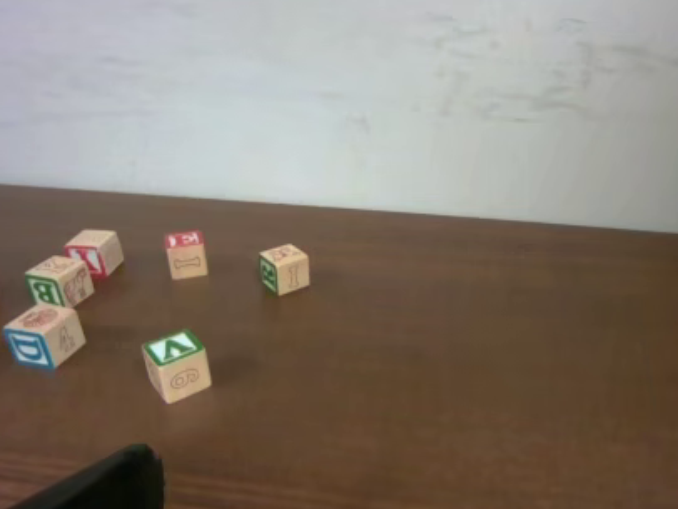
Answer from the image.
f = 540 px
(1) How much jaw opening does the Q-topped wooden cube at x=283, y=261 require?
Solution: approximately 1.5in
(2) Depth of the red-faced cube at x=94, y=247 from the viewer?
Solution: approximately 17.8in
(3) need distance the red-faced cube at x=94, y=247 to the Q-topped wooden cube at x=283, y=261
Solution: approximately 6.4in
